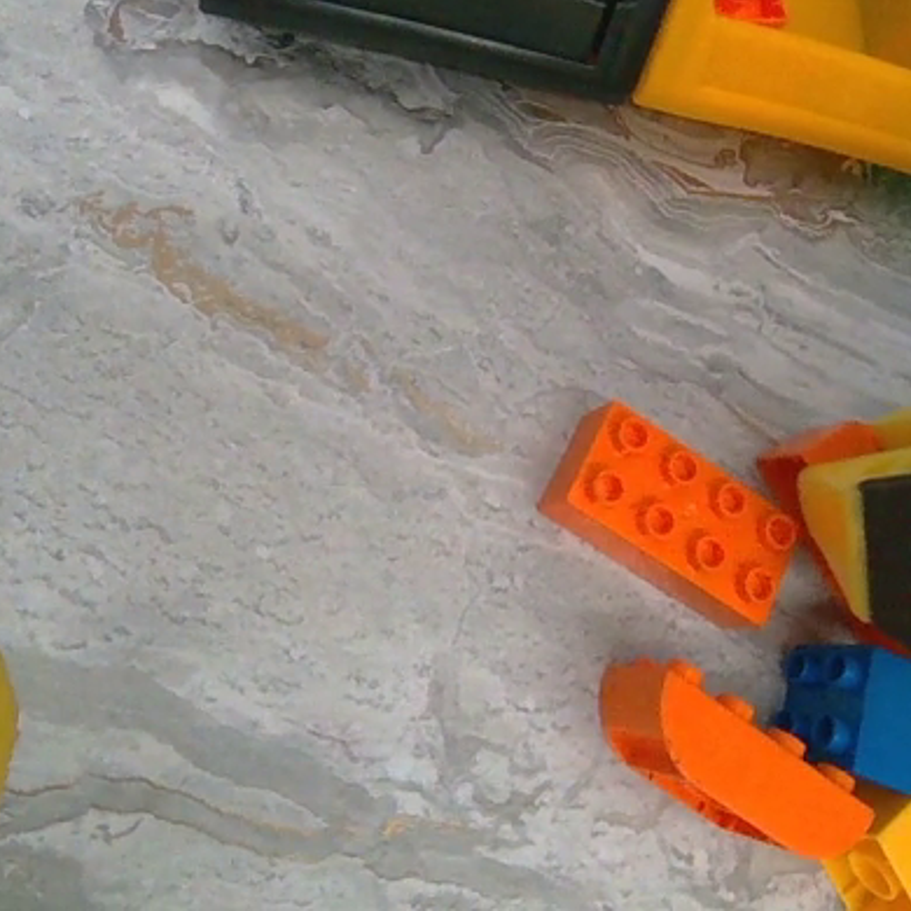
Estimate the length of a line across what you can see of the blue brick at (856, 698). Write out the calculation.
Actual size ~ 3.1 cm
Edges: (845, 772), (865, 645)
Size in the image = sqrt((865 - 845)**2 + (772 - 645)**2) = 129 px
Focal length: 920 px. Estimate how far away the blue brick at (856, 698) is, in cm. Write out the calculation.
Depth = focal length * actual size / size in the image = 920 * 3.1 / 129 = 22.1 cm
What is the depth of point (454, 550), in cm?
23.7
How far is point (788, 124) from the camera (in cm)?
27.1
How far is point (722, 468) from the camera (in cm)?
26.8
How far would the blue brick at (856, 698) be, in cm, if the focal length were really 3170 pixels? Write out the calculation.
Depth = focal length * actual size / size in the image = 3170 * 3.1 / 129 = 76.2 cm
